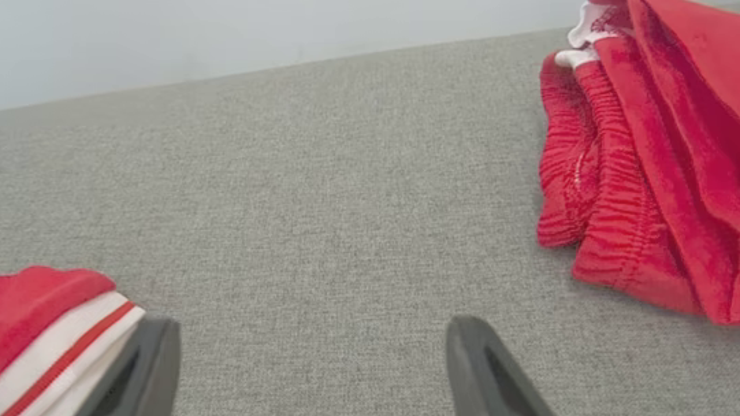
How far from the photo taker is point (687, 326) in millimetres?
209

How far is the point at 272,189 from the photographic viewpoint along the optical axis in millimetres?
291

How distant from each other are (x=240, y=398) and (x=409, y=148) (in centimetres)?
14.4

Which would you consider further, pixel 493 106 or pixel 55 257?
pixel 493 106

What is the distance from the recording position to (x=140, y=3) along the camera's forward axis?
0.552m

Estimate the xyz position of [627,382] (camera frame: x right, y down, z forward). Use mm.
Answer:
(75, 51, 196)

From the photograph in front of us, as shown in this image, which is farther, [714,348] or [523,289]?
[523,289]

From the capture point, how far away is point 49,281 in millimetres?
222

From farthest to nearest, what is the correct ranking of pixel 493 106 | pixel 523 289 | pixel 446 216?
pixel 493 106
pixel 446 216
pixel 523 289

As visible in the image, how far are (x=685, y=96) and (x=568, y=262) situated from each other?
6.7cm

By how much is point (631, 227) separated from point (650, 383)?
4.7cm

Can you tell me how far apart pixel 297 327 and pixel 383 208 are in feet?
0.222

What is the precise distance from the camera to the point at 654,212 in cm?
21.4

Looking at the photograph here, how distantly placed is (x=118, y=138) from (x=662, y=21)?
26.5 cm

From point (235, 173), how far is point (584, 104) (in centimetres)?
15.1

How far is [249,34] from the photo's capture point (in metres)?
0.567

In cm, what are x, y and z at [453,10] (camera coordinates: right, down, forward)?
(6.6, -15.7, 55.3)

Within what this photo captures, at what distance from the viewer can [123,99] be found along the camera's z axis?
0.416 meters

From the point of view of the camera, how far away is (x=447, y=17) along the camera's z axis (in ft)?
1.829

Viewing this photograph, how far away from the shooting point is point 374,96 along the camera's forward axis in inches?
14.01

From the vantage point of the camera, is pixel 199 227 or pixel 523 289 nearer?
pixel 523 289

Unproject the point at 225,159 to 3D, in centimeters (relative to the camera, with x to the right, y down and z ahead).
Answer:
(-7.0, -2.3, 32.0)

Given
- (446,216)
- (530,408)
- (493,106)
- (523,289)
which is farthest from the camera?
(493,106)
